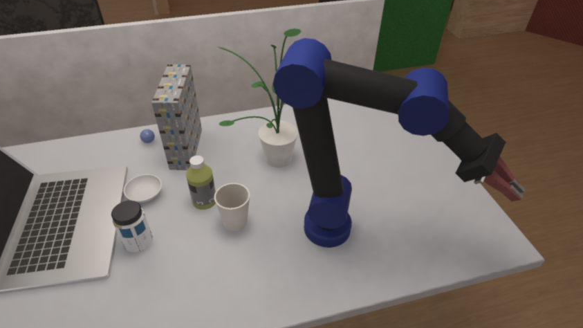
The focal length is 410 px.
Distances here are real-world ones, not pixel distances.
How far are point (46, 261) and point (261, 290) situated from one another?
1.492 ft

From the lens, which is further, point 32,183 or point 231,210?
point 32,183

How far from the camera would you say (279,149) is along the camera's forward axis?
102.9 centimetres

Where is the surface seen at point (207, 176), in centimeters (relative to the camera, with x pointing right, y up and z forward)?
(-19.0, -2.7, 92.3)

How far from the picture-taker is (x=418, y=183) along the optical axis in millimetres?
1053

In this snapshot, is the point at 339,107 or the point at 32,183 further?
the point at 339,107

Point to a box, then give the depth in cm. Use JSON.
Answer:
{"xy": [178, 115], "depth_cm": 95.5}

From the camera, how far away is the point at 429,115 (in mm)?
676

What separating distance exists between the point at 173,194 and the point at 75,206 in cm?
22.5

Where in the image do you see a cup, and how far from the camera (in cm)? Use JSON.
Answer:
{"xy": [232, 200], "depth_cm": 94.4}

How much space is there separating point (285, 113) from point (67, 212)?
0.649 m

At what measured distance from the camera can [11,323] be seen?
77.1 centimetres

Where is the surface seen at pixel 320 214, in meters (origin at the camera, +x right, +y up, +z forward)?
(0.060, -0.105, 0.846)

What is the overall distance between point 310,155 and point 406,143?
0.502 meters

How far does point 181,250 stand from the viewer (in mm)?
895

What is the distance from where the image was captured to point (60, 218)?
37.01 inches

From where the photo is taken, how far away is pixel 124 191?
3.240 ft

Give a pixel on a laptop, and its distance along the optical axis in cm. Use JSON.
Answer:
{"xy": [43, 223], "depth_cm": 92.8}

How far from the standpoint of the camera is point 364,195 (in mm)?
1021

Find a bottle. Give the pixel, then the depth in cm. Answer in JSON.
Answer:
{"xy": [200, 183], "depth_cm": 92.0}

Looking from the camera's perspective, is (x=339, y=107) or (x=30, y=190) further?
(x=339, y=107)
